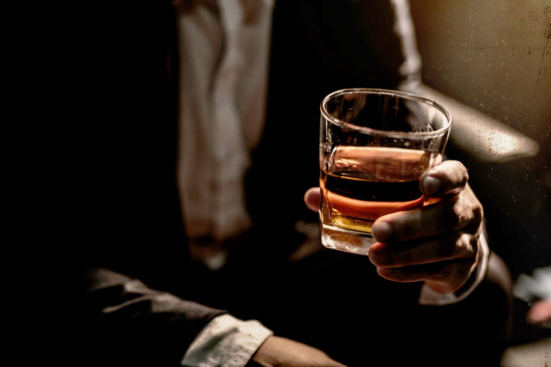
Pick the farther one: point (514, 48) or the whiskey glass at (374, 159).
point (514, 48)

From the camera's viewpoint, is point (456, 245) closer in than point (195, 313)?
yes

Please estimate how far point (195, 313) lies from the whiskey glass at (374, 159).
0.206 metres

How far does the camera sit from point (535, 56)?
0.397 metres

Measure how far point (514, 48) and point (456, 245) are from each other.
0.175 metres

